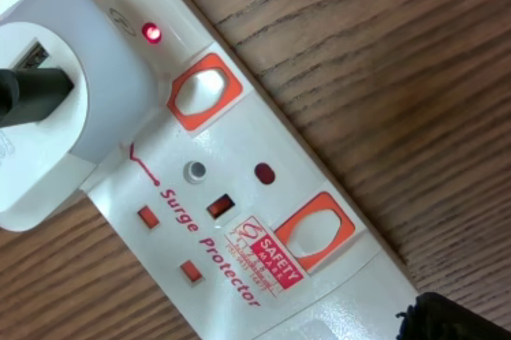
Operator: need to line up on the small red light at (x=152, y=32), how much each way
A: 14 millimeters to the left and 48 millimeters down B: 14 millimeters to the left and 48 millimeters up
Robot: B
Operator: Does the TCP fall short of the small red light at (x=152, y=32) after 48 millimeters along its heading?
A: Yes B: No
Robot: A
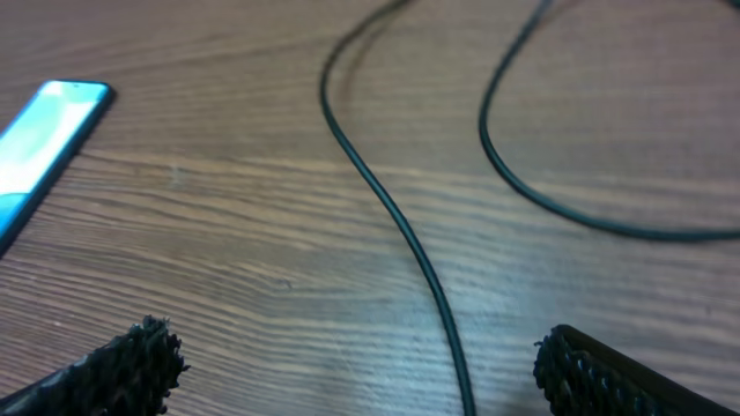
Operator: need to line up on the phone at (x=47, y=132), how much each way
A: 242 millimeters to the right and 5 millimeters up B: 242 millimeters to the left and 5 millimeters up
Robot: B
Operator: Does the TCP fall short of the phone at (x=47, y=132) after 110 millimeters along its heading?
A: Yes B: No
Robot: A
